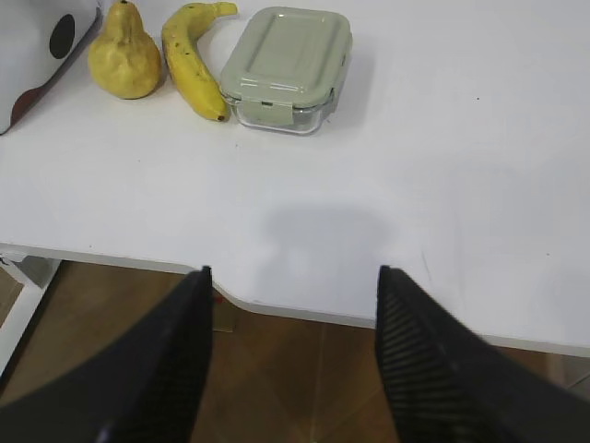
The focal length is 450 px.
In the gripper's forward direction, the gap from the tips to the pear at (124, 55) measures 35.8 centimeters.
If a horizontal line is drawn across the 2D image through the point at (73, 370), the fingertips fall above it.
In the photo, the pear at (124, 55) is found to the left of the gripper.
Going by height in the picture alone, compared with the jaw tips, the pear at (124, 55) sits higher.
